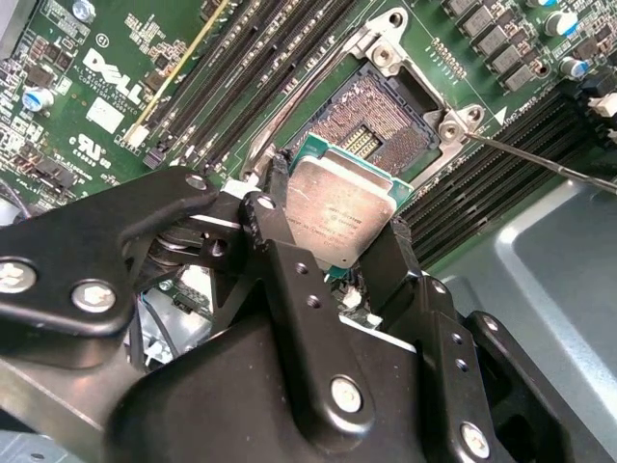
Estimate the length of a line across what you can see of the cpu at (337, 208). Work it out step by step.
Physical size ~ 4.1 cm
Endpoints: (288, 180), (379, 232)
Apparent size = sqrt((379 - 288)**2 + (232 - 180)**2) = 105 px
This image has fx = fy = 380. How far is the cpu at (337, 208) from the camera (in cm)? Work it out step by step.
Depth = focal length * physical size / apparent size = 380 * 4.1 / 105 = 14.8 cm
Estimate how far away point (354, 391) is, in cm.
6.4
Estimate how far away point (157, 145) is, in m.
0.165
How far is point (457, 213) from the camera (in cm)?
20.0
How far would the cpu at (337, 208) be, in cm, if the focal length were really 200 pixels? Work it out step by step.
Depth = focal length * physical size / apparent size = 200 * 4.1 / 105 = 7.8 cm
